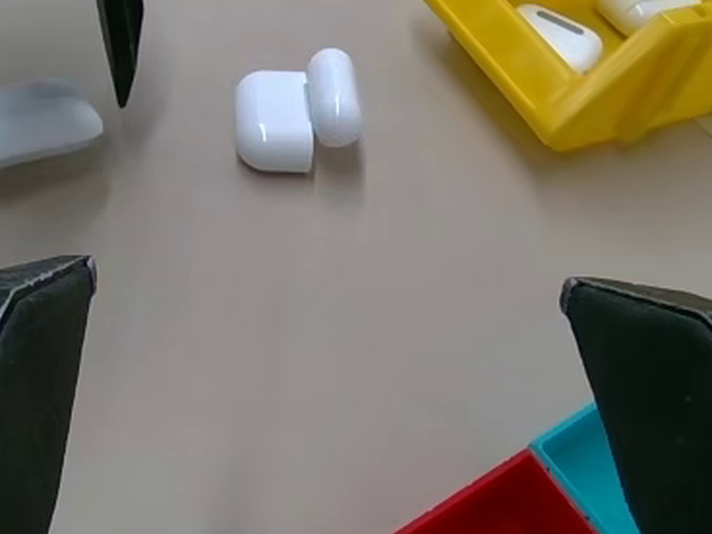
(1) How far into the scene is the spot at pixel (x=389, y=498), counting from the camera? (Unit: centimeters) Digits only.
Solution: 23.4
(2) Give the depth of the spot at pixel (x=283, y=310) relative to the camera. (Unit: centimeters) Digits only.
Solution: 26.9
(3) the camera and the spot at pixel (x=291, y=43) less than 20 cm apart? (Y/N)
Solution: N.
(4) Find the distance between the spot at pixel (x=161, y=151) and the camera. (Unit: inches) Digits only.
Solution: 11.9
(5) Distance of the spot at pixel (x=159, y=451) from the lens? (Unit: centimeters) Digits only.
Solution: 22.8
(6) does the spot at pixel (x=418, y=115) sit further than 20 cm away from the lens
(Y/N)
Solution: Y.
